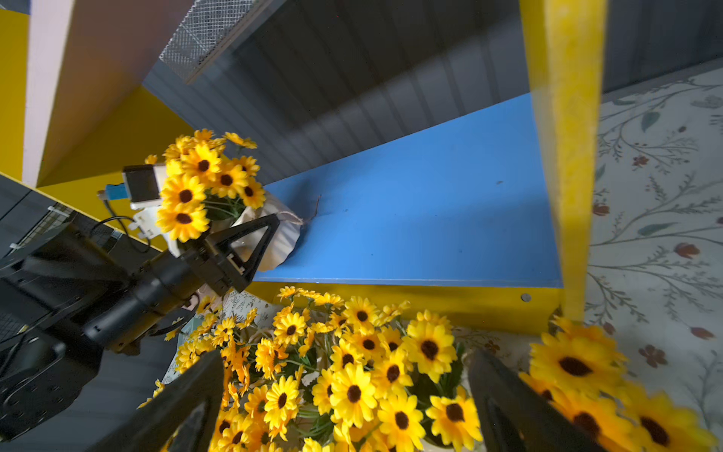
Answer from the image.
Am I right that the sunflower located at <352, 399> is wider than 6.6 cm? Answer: No
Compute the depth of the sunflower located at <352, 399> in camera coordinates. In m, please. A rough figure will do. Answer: 0.20 m
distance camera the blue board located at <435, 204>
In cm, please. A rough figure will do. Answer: 27 cm
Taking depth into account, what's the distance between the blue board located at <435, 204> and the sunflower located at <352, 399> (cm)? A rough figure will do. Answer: 18 cm
